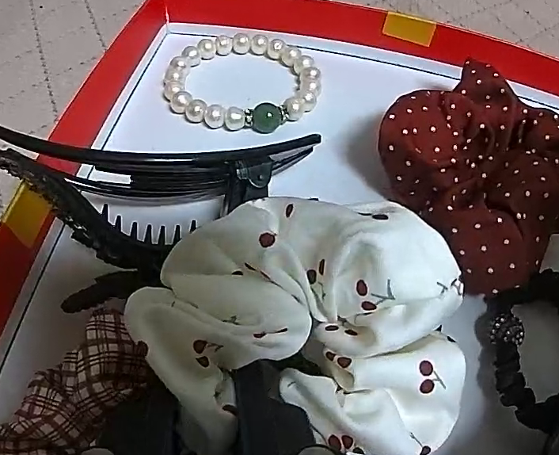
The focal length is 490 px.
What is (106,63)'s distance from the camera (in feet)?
0.60

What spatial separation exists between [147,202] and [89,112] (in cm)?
4.8

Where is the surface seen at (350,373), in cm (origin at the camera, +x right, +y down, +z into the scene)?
(1.7, 3.4, 11.0)

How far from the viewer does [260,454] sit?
0.08 meters

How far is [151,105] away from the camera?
199 millimetres

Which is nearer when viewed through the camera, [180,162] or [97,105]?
[180,162]

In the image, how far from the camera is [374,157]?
0.19 meters

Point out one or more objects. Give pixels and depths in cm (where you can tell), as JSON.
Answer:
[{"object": "white cherry-print scrunchie", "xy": [307, 312], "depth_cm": 11.4}, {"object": "red polka-dot scrunchie", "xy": [481, 170], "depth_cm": 16.1}, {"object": "red-rimmed white tray", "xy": [85, 122], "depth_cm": 17.7}, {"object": "black hair tie", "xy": [545, 344]}, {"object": "plaid scrunchie", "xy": [70, 407], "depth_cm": 10.9}]

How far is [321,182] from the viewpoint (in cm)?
18.2

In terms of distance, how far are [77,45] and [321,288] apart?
0.20 metres

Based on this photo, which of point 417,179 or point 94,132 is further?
point 94,132

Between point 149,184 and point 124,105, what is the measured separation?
6.6 cm

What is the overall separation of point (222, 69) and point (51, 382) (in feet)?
0.51

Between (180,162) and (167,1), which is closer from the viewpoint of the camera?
(180,162)

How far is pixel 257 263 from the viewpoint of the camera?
117 millimetres

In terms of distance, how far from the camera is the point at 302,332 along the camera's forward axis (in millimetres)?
112

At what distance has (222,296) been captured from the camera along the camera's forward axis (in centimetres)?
11.0

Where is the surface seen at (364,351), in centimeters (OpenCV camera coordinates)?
(2.0, 2.9, 11.0)
